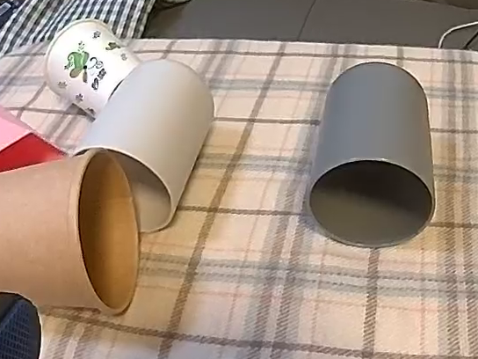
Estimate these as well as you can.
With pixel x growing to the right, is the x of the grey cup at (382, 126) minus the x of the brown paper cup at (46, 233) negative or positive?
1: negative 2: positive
2

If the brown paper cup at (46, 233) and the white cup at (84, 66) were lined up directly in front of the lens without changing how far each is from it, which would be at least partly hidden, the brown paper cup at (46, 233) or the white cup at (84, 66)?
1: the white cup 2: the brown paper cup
1

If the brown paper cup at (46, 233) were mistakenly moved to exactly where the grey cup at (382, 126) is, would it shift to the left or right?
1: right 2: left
1

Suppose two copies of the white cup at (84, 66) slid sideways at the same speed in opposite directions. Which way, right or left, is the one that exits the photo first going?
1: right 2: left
2

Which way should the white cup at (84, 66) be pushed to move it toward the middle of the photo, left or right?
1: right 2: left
1

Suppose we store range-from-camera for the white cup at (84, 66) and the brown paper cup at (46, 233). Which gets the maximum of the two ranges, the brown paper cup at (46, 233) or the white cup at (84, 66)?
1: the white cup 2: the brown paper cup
1

